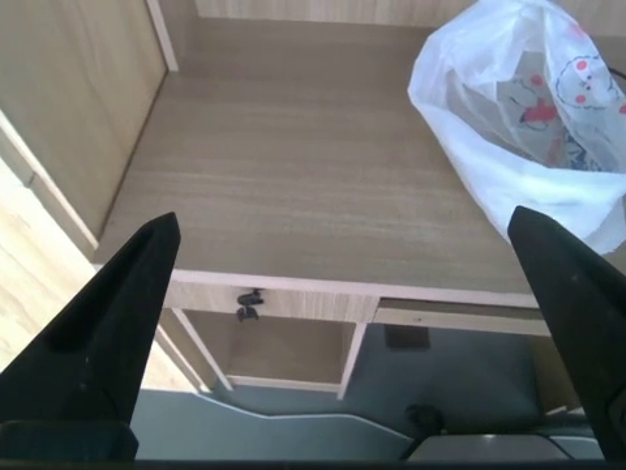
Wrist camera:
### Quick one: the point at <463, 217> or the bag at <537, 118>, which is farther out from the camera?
bag at <537, 118>

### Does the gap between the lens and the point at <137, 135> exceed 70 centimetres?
No.

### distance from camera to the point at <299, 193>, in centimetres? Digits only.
51.8

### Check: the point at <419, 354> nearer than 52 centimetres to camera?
No.

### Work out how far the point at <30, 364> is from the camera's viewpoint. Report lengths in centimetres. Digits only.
7.6

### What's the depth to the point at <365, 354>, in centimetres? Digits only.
114.2

